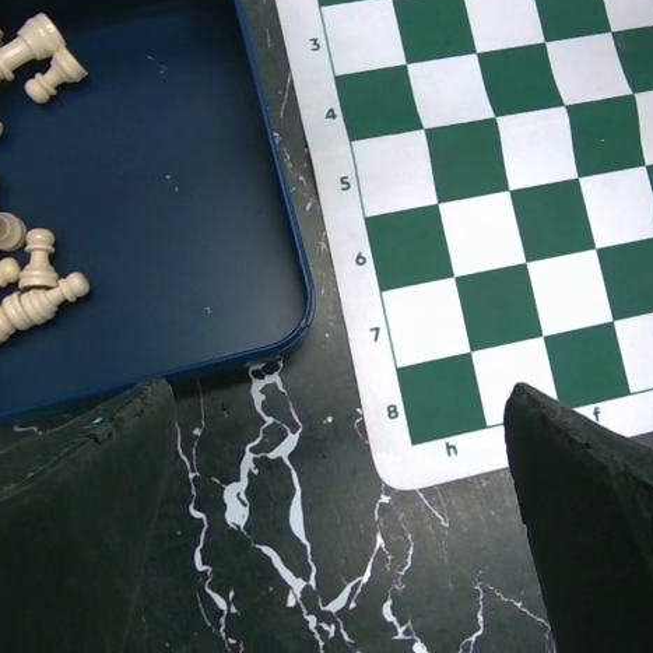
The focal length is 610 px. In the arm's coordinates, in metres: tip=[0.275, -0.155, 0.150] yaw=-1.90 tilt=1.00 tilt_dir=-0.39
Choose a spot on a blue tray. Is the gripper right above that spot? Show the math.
Blue tray: pixel (133, 164)
Spot straight below the gripper: (315, 395)
Error right in the picture ~ -0.088 m
Error up in the picture ~ 0.108 m
Picture right, in the arm's axes = (cos(yaw), sin(yaw)) = (cos(-1.90), sin(-1.90)) = (-0.323, -0.946)
Picture up, in the arm's axes = (-sin(yaw), cos(yaw)) = (0.946, -0.323)
Move = error right * picture right + error up * picture up = -0.088 * (-0.323, -0.946) + 0.108 * (0.946, -0.323) = (0.131, 0.048) m
New position = tip + move = (0.275, -0.155) + (0.131, 0.048) = (0.406, -0.107) m
Distance to move = sqrt(0.131**2 + 0.048**2) = 0.140 m
Lined up (within 0.02 m)? 0.140 >= 0.02, so no
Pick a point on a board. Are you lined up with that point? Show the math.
Board: pixel (631, 169)
Spot straight below the gripper: (315, 395)
Error right in the picture ~ 0.159 m
Error up in the picture ~ 0.114 m
Picture right, in the arm's axes = (cos(yaw), sin(yaw)) = (cos(-1.90), sin(-1.90)) = (-0.323, -0.946)
Picture up, in the arm's axes = (-sin(yaw), cos(yaw)) = (0.946, -0.323)
Move = error right * picture right + error up * picture up = 0.159 * (-0.323, -0.946) + 0.114 * (0.946, -0.323) = (0.056, -0.187) m
New position = tip + move = (0.275, -0.155) + (0.056, -0.187) = (0.331, -0.342) m
Distance to move = sqrt(0.056**2 + (-0.187)**2) = 0.195 m
Lined up (within 0.02 m)? 0.195 >= 0.02, so no
